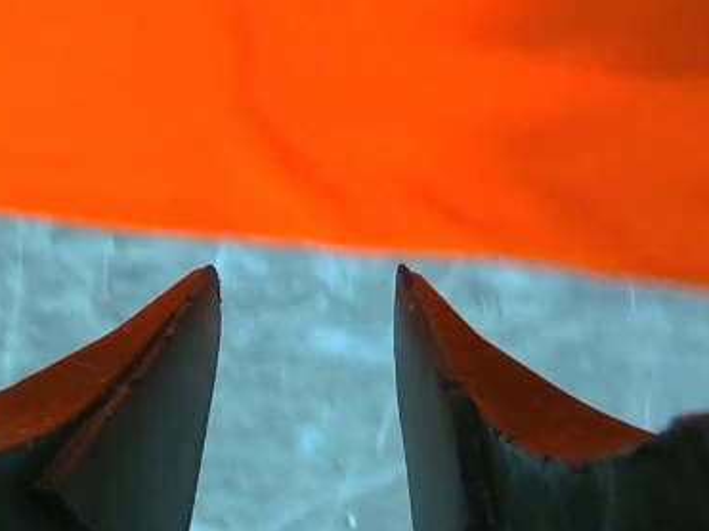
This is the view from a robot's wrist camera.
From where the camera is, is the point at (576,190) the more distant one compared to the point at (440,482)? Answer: Yes.
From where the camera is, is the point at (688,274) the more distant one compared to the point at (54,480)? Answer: Yes.
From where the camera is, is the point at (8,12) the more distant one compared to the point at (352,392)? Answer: No.
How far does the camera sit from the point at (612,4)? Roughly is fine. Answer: 180 millimetres.
